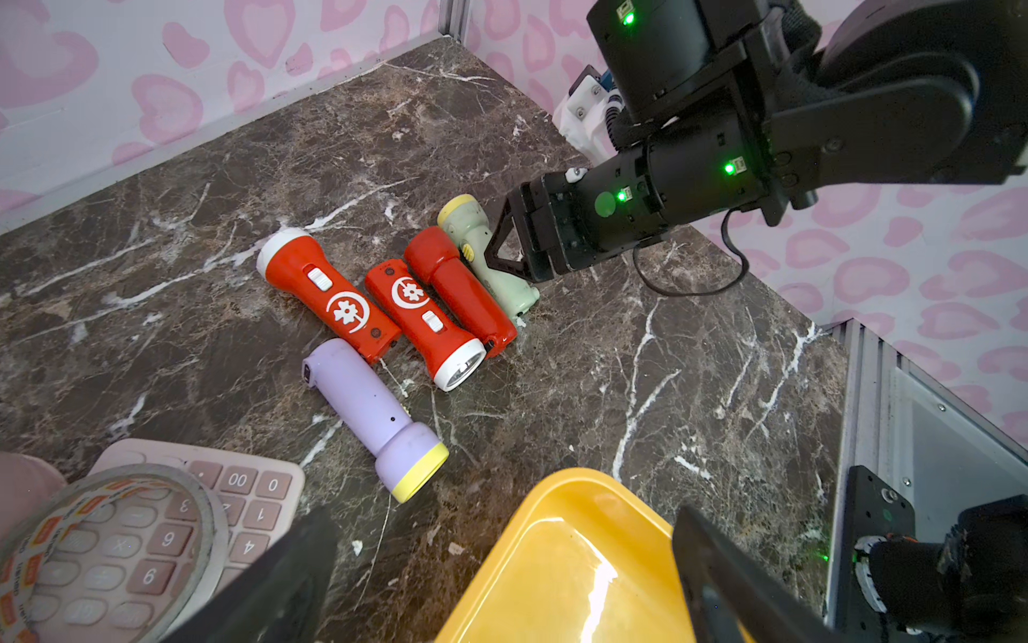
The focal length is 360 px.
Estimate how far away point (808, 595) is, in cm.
32.0
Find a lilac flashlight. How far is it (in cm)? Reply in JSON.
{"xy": [408, 451], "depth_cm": 24.0}
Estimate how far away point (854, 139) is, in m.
0.142
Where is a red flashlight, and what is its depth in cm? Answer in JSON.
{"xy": [433, 260], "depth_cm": 31.7}
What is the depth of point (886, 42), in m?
0.133
